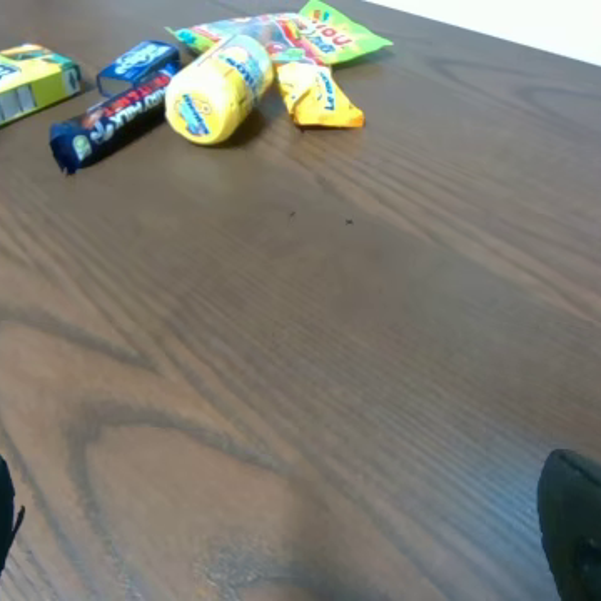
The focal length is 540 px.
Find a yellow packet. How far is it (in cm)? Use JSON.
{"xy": [318, 102], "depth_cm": 42.5}
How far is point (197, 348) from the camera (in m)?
0.285
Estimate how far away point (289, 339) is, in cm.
28.8
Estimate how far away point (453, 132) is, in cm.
43.7
